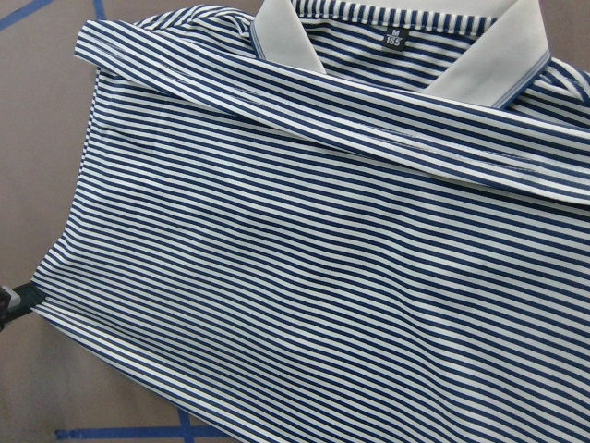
Find which of the point at [417, 132] and the point at [95, 318] lies farther from the camera. Answer in a sentence.
Between the point at [95, 318] and the point at [417, 132], the one that lies farther from the camera is the point at [95, 318].
How far away does the point at [393, 177] sit from the point where this was shot, in inches? Answer in a sentence.
The depth of the point at [393, 177] is 11.0 in.
Distance of the point at [521, 292] relative to the point at [319, 92], in inches? Answer in a sentence.
Going straight from the point at [319, 92] to the point at [521, 292] covers 7.1 in.
distance from camera to the point at [289, 257], in inches? Answer in a sentence.
Measured from the camera, the point at [289, 257] is 12.2 in away.
Tell me how far into the scene the point at [348, 92] sits, measured from the camera. (in inches) Answer in a sentence.
The point at [348, 92] is at a depth of 11.1 in.
